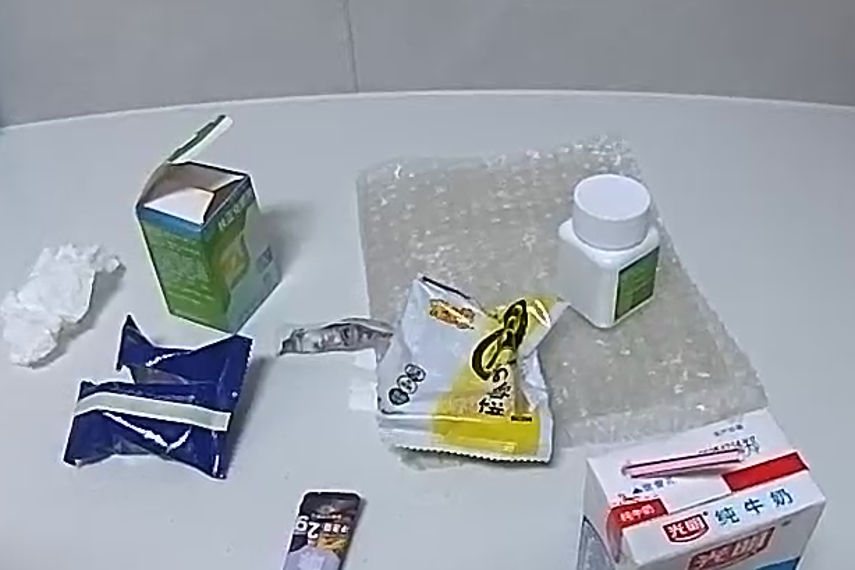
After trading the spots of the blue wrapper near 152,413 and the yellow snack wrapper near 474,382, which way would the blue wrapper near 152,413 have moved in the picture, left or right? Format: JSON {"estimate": "right"}
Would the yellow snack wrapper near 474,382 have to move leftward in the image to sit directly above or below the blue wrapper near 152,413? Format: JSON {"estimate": "yes"}
